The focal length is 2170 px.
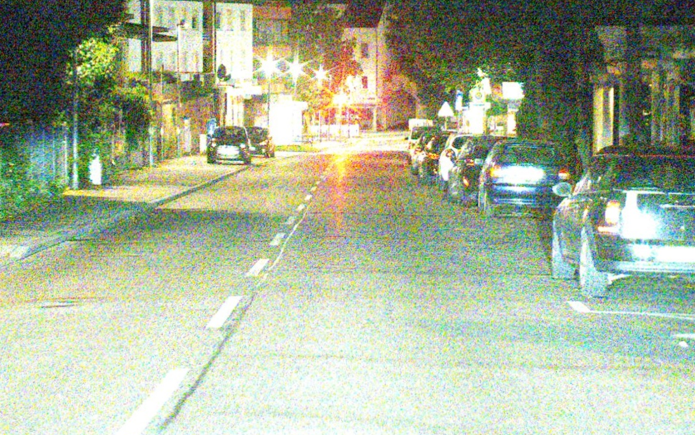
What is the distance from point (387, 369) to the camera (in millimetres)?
13895

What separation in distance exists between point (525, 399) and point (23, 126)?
25.0m

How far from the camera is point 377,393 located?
1265 centimetres

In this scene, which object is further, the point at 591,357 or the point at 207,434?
the point at 591,357

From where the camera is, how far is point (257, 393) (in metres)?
12.5

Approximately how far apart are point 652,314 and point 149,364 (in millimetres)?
6262

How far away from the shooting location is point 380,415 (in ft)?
38.2

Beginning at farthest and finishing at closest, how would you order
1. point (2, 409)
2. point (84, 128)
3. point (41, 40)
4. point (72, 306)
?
point (84, 128)
point (41, 40)
point (72, 306)
point (2, 409)

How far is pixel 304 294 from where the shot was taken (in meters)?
20.5

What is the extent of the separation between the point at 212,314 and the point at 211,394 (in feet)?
18.5

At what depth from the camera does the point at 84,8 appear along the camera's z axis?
37.4 metres

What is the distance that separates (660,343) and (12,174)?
19.8 m

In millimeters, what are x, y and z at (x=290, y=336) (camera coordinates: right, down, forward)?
(-420, 881, 16198)

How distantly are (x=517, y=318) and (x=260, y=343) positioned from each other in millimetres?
3219

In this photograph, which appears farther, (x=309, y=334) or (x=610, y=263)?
(x=610, y=263)

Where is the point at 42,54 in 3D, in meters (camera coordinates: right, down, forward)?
(-5.16, -2.73, 36.82)

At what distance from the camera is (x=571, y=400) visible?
12.5 m

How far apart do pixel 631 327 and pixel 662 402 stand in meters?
5.10

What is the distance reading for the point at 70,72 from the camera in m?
44.1

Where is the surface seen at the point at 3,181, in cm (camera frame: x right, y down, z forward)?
(-530, -54, 3359)

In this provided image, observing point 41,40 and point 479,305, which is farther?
point 41,40

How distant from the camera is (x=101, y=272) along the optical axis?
24.2m

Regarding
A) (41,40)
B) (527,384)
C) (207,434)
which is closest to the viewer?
(207,434)
